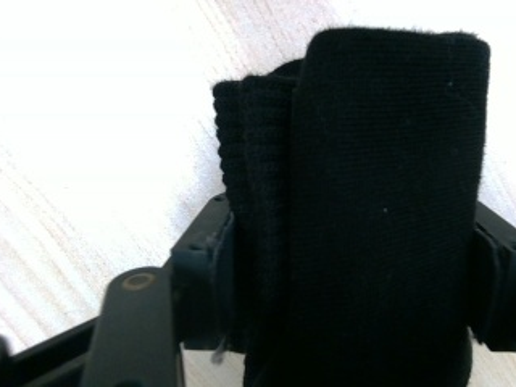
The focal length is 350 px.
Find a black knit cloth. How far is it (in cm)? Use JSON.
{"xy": [350, 133], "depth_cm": 6.8}
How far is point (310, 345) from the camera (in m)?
0.077
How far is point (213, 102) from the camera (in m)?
0.101
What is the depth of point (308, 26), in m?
0.106
